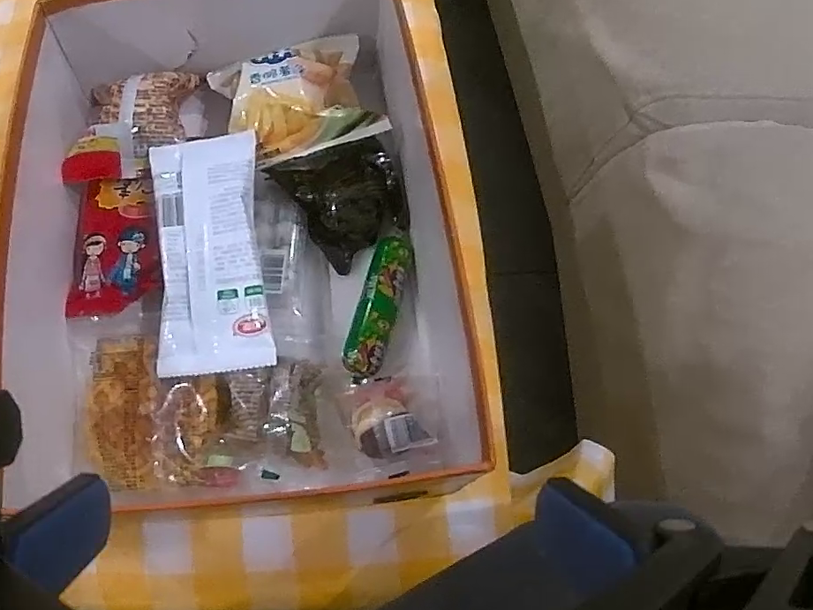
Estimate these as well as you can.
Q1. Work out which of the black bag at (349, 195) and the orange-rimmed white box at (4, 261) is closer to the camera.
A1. orange-rimmed white box

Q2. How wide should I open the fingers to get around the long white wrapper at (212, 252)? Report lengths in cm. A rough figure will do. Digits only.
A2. 5

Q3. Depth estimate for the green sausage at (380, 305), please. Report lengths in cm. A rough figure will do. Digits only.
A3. 37

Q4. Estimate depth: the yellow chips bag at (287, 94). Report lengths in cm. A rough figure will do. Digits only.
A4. 37

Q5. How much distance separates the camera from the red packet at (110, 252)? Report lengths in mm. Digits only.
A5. 378

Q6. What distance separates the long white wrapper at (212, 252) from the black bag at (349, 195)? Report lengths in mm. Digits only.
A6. 89

